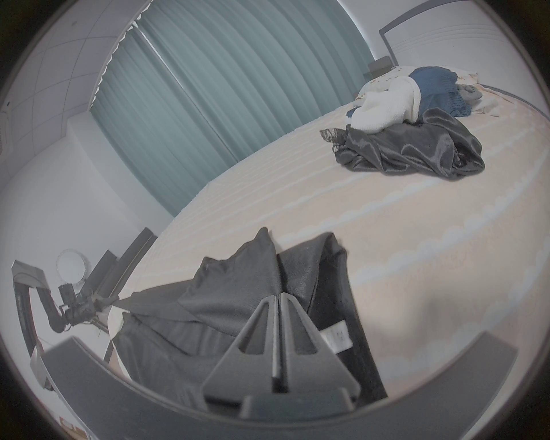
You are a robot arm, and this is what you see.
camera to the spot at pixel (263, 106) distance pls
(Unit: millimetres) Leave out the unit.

1186

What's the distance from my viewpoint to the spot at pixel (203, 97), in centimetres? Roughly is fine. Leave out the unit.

114

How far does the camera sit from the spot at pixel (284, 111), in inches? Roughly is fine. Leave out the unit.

47

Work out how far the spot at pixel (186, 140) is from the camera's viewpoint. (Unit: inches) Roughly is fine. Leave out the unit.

57

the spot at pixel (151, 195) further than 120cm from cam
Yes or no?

Yes

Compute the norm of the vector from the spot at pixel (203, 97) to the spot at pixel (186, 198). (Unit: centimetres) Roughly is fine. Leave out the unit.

143

